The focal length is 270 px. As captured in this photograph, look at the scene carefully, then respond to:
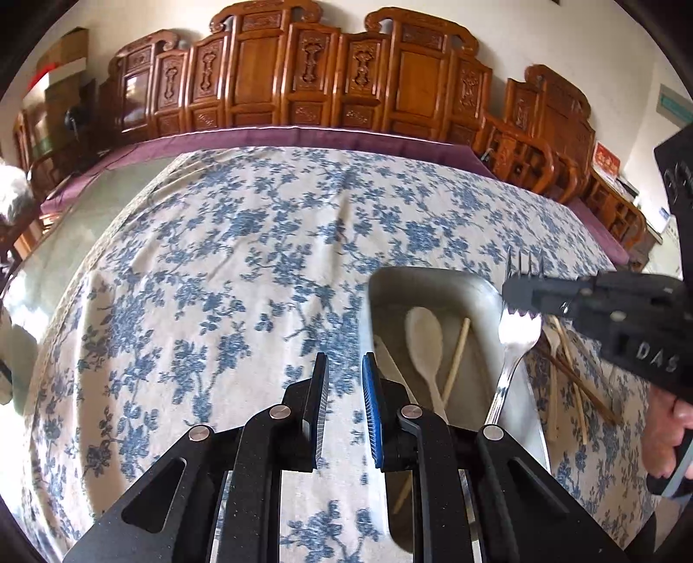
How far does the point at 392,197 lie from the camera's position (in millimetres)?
392

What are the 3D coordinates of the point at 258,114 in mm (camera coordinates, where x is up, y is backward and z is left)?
(790, -930, 385)

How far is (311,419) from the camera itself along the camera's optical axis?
76mm

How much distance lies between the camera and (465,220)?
0.381m

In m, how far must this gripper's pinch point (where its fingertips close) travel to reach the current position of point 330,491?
0.105

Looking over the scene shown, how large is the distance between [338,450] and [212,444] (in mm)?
133

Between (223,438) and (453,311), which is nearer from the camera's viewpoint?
(223,438)

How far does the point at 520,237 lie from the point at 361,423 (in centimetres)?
40.3

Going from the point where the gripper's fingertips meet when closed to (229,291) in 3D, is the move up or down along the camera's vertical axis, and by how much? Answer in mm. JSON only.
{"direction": "up", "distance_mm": 38}

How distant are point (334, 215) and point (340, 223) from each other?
0.65 inches

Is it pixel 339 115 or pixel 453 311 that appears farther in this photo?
pixel 339 115

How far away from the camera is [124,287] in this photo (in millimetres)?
232

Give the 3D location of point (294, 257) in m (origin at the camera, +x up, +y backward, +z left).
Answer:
(0.042, -0.287, 0.057)

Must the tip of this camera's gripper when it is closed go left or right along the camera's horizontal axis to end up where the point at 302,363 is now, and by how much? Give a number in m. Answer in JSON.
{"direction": "left", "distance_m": 0.035}

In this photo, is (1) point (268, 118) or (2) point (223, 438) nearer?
(2) point (223, 438)

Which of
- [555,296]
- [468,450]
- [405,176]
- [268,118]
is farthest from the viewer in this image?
[268,118]

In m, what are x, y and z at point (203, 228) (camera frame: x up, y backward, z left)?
(0.087, -0.305, 0.186)

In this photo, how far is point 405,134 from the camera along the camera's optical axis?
3.282ft

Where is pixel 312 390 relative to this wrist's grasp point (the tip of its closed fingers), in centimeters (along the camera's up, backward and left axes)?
(0.0, 4.0, 1.2)

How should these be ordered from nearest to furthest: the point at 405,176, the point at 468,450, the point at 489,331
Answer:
the point at 468,450 < the point at 489,331 < the point at 405,176

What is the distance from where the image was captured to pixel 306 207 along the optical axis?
0.351m

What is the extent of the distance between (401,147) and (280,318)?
888 millimetres

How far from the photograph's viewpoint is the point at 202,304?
0.234 metres

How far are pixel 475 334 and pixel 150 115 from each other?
5.190 ft

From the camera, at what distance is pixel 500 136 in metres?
0.807

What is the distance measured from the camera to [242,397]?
7.30 inches

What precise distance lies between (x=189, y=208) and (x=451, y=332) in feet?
1.257
